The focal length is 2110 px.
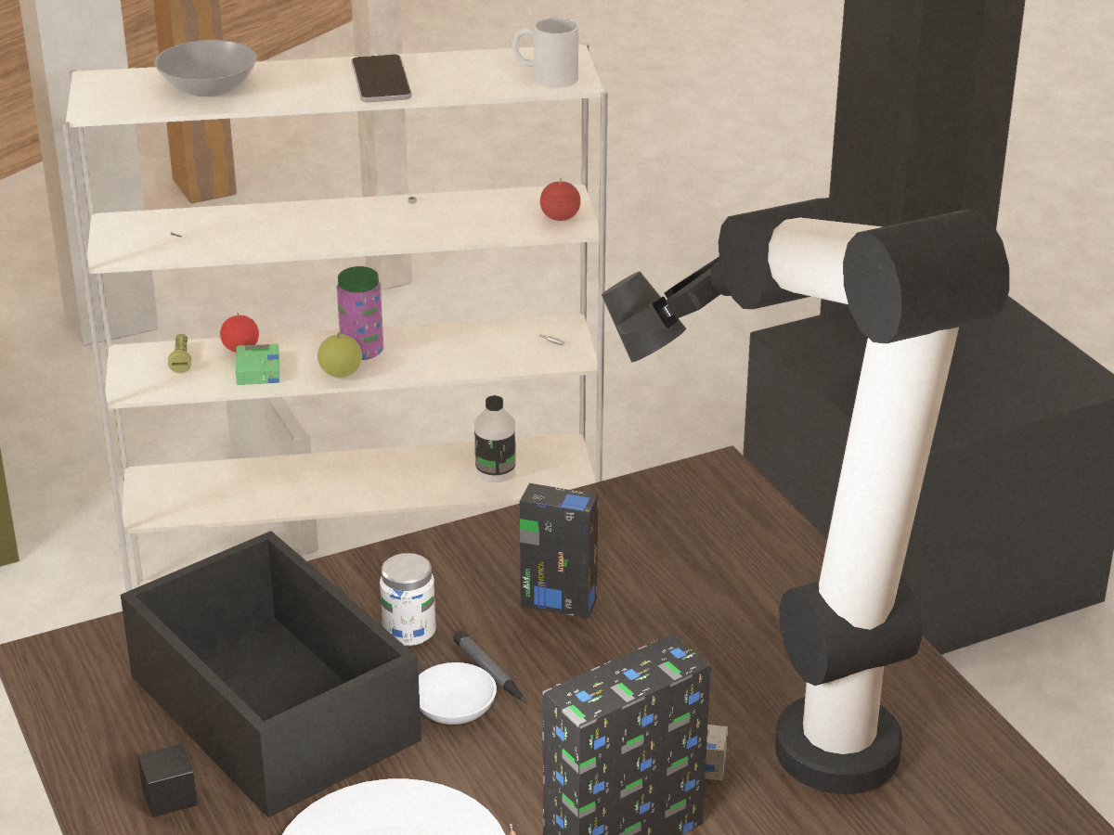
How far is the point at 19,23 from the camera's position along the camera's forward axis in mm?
5088

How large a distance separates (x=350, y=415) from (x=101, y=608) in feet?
2.458

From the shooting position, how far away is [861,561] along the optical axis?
83.94 inches

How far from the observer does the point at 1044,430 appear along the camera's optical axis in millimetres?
3472

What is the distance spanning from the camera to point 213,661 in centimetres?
247.4

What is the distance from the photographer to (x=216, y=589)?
246.3cm

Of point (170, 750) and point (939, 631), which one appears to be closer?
point (170, 750)

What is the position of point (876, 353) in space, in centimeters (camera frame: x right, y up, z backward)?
(30.0, 6.0, -197.9)

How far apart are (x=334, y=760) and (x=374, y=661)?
129mm

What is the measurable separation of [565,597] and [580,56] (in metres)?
1.119

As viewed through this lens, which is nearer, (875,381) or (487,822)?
(875,381)

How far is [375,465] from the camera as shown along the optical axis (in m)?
3.685

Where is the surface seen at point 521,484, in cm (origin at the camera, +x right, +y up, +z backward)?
(-6.2, -11.6, -363.5)

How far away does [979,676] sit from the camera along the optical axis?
3598mm

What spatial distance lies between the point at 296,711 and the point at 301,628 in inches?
10.95

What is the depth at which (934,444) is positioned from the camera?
3398mm

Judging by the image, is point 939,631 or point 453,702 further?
point 939,631

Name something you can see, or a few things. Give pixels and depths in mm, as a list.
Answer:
- cup (629,304): 2564 mm
- marker (487,664): 2449 mm
